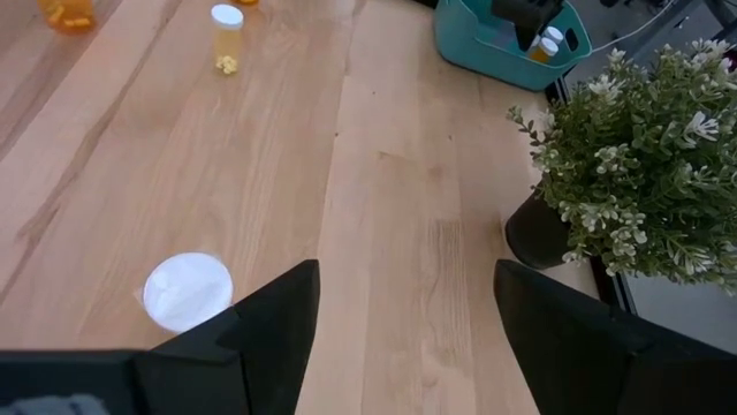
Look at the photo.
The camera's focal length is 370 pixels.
**Question:** I'd like to know which is nearer the camera: the spot at (325, 280) or the spot at (668, 92).
**Answer:** The spot at (668, 92) is closer to the camera.

**Question:** I'd like to know which is nearer the camera: the spot at (579, 225) or the spot at (419, 281).
**Answer:** The spot at (579, 225) is closer to the camera.

**Question:** I'd like to know which is nearer the camera: the spot at (709, 244) or the spot at (458, 137).
**Answer:** The spot at (709, 244) is closer to the camera.

**Question:** Is the spot at (190, 255) more distant from the camera than 20 inches? Answer yes or no.
**Answer:** No

**Question:** Measure the spot at (419, 281) to the spot at (709, 244), straight line.
**Answer:** My estimate is 7.8 inches.

**Question:** Using depth, how far is the spot at (458, 137) from the spot at (668, 92)?
**Answer:** Estimated: 8.8 inches.

